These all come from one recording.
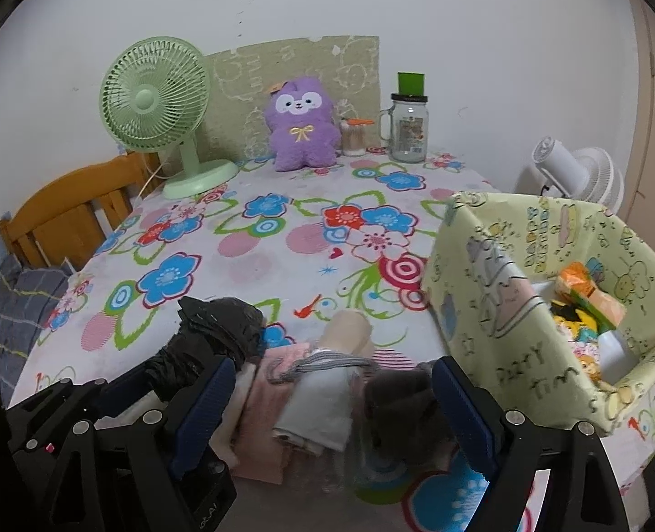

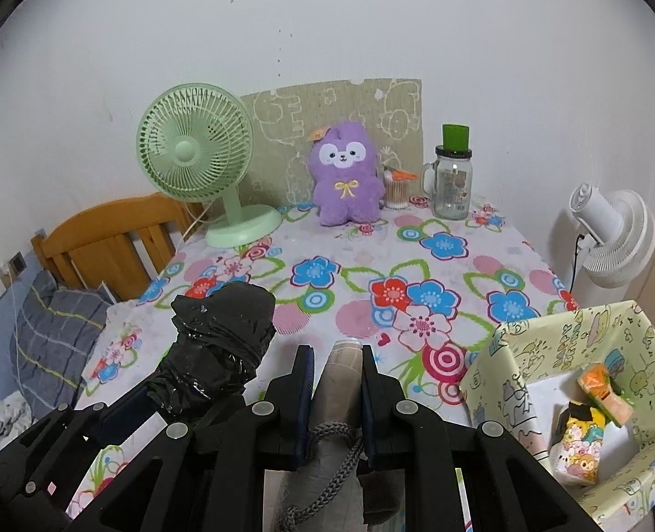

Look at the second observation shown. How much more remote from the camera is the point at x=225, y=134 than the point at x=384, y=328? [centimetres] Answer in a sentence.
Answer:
The depth of the point at x=225, y=134 exceeds that of the point at x=384, y=328 by 7.1cm.
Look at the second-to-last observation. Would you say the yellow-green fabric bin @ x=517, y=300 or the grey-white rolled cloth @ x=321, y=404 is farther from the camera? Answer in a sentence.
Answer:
From the camera's viewpoint, the farther of the yellow-green fabric bin @ x=517, y=300 and the grey-white rolled cloth @ x=321, y=404 is the grey-white rolled cloth.
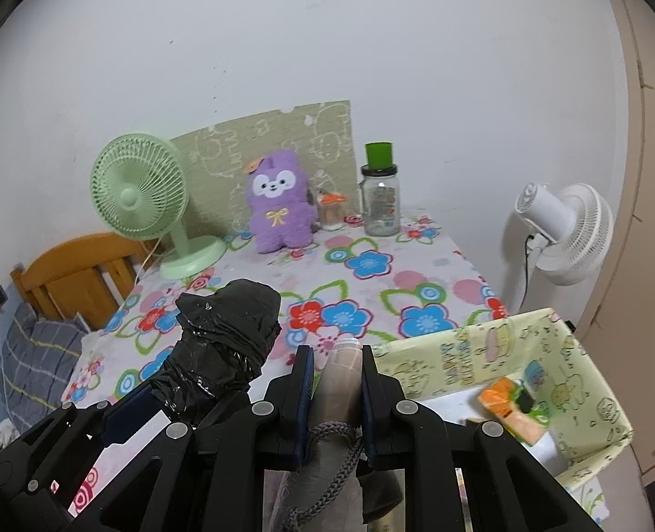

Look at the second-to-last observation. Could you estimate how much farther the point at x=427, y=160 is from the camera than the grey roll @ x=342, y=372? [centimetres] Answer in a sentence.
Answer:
The extra depth of the point at x=427, y=160 over the grey roll @ x=342, y=372 is 49.6cm.
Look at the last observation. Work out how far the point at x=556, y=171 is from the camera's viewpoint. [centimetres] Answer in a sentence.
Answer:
The distance from the camera to the point at x=556, y=171 is 61.4cm.
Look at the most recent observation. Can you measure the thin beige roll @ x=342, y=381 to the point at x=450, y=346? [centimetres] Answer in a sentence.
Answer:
The thin beige roll @ x=342, y=381 and the point at x=450, y=346 sit about 14.4cm from each other.
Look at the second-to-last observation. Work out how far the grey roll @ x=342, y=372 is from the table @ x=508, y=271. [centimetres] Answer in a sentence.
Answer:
The table @ x=508, y=271 lies at a distance from the grey roll @ x=342, y=372 of about 38.0cm.
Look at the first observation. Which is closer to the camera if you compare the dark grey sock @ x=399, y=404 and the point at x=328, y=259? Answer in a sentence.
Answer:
Depth-wise, of the dark grey sock @ x=399, y=404 and the point at x=328, y=259, the nearer is the dark grey sock @ x=399, y=404.
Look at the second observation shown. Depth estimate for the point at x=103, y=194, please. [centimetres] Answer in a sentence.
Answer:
The distance between the lens and the point at x=103, y=194 is 64.5cm.
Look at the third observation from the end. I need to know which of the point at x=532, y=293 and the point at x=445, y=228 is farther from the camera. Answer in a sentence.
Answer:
Looking at the point at x=532, y=293 and the point at x=445, y=228, the one further back is the point at x=445, y=228.
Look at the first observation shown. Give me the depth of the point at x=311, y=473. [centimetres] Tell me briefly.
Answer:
The point at x=311, y=473 lies at roughly 12.3cm from the camera.
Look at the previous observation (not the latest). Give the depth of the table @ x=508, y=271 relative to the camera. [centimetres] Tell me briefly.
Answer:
The distance between the lens and the table @ x=508, y=271 is 36.3cm.
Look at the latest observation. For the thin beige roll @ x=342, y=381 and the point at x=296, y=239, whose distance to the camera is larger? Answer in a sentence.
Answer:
Of the thin beige roll @ x=342, y=381 and the point at x=296, y=239, the one sitting further away is the point at x=296, y=239.
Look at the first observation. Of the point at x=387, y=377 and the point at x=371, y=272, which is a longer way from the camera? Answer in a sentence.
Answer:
For the point at x=387, y=377 versus the point at x=371, y=272, the deeper object is the point at x=371, y=272.
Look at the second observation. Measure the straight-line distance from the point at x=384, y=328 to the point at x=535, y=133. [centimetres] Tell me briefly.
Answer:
Straight-line distance, the point at x=384, y=328 to the point at x=535, y=133: 64.9cm.
